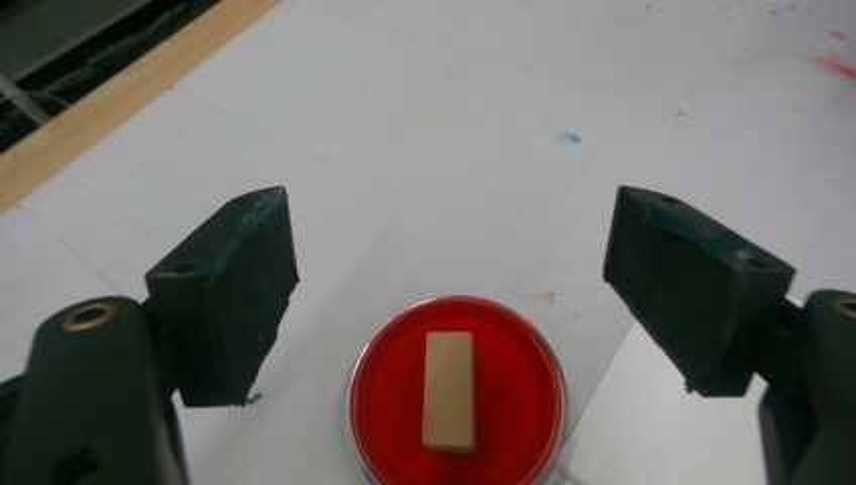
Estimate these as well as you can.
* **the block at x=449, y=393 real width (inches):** 0.6
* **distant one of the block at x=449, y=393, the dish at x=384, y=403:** dish
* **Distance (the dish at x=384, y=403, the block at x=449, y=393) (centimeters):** 3.6
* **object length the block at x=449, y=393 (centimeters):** 3.6
